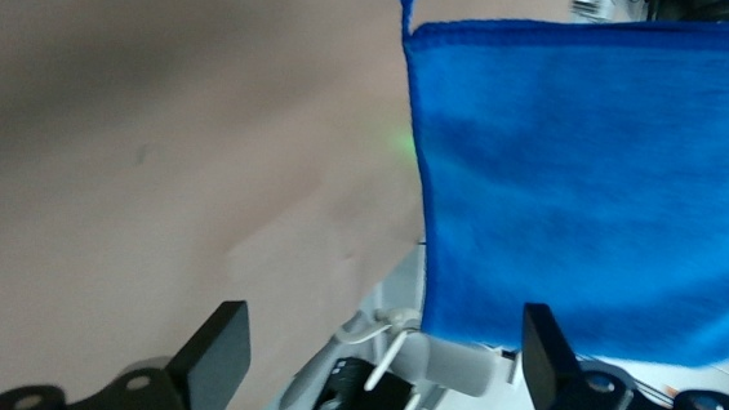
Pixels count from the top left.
- Robot: what's my move to the towel at [607, 188] in my own frame, on all axes, in cm? A rough figure will do. Format: JSON Count right and down and forward as positive.
- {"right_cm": 9, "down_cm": -4, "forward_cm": 4}
